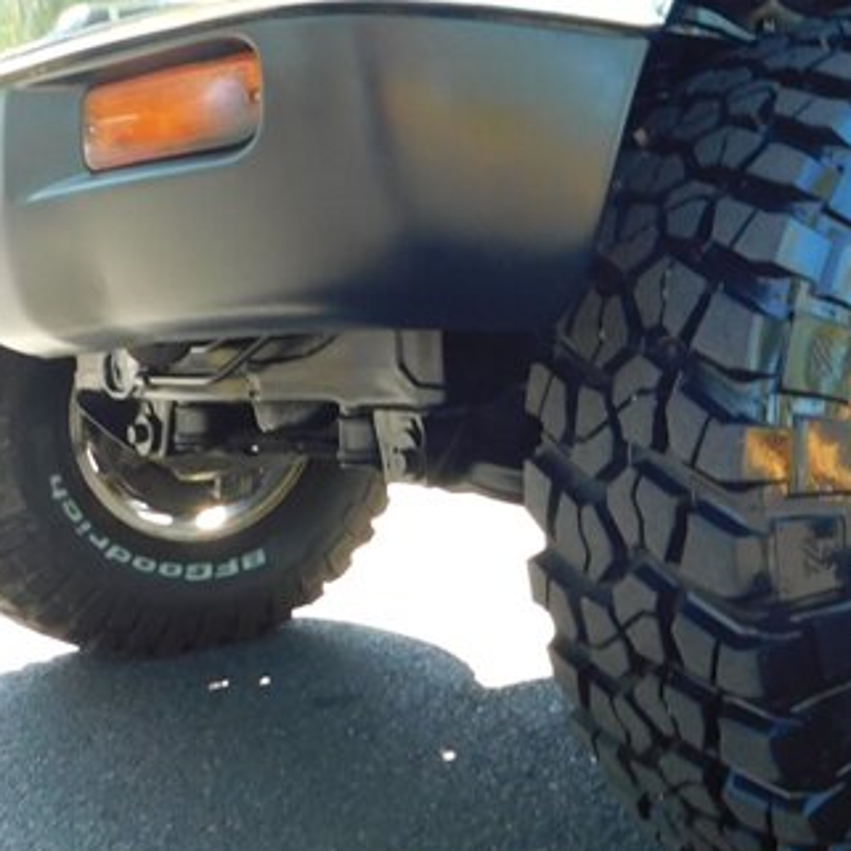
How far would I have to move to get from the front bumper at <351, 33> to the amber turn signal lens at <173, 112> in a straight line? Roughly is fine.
0.2 metres
